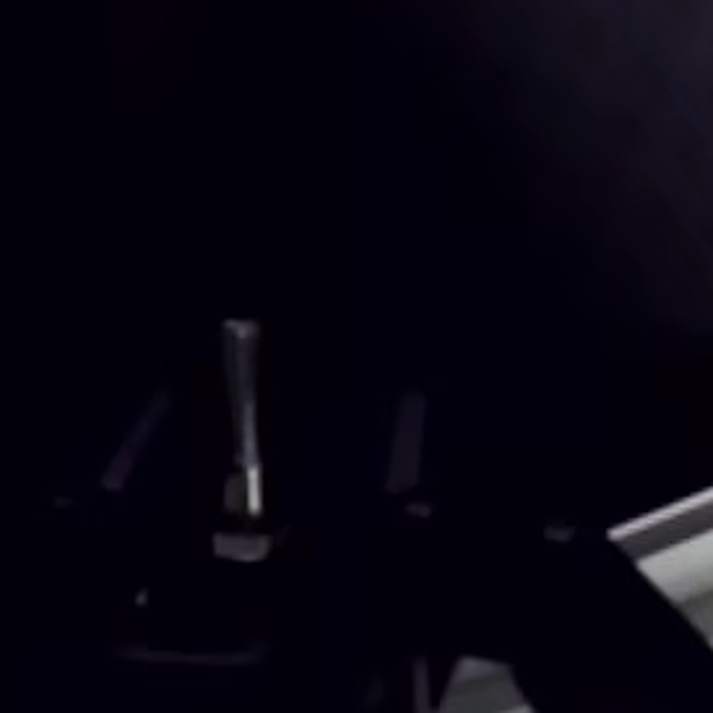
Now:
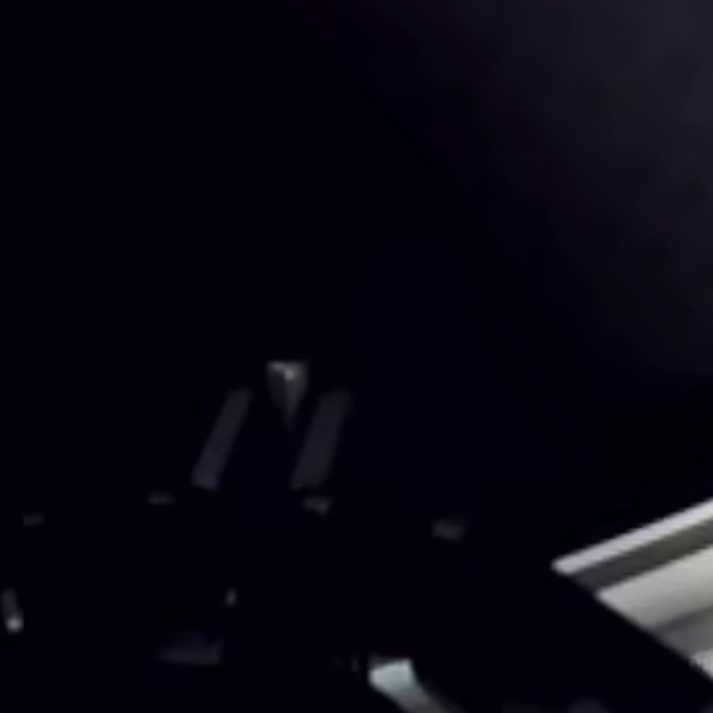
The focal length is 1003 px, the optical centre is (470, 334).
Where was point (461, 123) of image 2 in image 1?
[429, 72]
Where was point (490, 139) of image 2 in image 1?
[462, 89]
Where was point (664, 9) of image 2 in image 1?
out of view
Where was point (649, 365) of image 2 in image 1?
[646, 336]
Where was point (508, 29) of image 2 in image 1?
out of view
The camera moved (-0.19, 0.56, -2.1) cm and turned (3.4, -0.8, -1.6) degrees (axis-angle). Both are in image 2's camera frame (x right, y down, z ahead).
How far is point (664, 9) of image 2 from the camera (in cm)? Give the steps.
In image 1: out of view, so can't triangulate
Depth by eye ≈ 17.0 cm
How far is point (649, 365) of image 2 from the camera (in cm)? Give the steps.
In image 1: (646, 336)
Lens distortion: small
Corrected for the turn = (646, 336) rotated by (-3.4, 0.8, 1.6) degrees = (660, 401)
Parallax in y = 401 - 365 = 36 px
Pixels from centre = 401 - 334 = 67 px
Depth = (focal length * move down - pixels from centre * move ahead) / parallax = (1003 * 0.56 - 67 * (-2.1)) / 36 = (561.68 - (-140.7)) / 36 = 702.38 / 36 = 19.5 cm
